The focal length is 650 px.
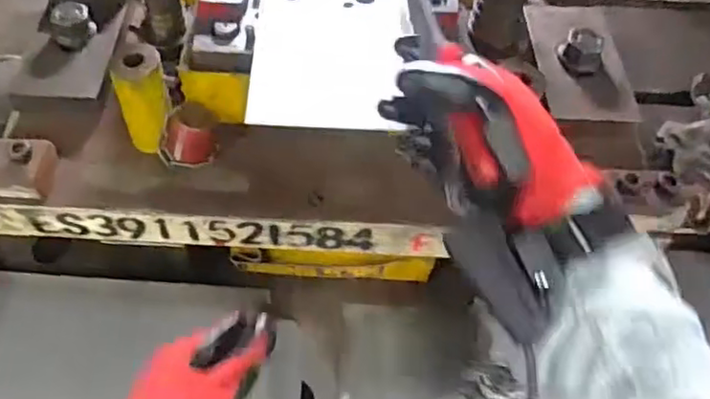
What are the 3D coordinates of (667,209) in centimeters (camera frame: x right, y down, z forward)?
(24.2, 0.6, 53.2)

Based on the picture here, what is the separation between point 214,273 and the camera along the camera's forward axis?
60.7 centimetres

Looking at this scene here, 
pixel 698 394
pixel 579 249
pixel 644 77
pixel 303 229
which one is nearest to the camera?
pixel 698 394

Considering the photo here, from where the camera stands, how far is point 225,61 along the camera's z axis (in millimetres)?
526

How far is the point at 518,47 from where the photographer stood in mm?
592

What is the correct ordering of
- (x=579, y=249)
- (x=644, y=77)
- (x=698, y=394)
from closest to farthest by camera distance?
(x=698, y=394) → (x=579, y=249) → (x=644, y=77)

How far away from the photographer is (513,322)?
1.152ft

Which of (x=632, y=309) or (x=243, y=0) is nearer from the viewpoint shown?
(x=632, y=309)

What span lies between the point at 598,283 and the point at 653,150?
1.527 feet

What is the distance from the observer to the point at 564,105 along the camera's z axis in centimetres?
59.4

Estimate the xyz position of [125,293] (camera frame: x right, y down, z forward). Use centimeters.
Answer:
(-22.4, 9.1, 62.9)

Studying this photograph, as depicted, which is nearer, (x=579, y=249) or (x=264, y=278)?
(x=579, y=249)

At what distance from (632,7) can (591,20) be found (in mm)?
346

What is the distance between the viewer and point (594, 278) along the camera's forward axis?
0.35 metres

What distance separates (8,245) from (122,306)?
130 millimetres

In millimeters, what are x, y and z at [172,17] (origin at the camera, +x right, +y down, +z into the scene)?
(-170, -168, 579)

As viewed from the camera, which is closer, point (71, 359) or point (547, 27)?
point (71, 359)

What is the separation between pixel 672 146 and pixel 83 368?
663 millimetres

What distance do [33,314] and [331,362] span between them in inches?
10.72

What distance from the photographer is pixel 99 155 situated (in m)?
0.55

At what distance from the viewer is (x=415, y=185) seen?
541 mm

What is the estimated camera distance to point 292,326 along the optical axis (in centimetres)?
61.5

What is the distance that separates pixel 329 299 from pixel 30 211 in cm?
27.8
